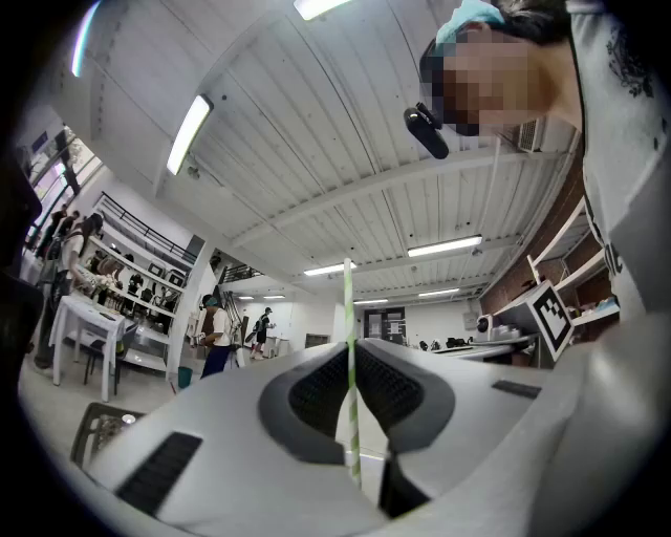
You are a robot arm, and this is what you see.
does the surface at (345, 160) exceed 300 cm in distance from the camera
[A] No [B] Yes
A

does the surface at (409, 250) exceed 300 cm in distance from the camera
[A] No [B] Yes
A

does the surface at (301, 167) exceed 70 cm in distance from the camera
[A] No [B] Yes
B

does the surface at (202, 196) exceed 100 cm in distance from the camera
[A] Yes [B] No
A

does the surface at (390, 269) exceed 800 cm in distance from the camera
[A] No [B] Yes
A

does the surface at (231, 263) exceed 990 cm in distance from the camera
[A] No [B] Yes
A

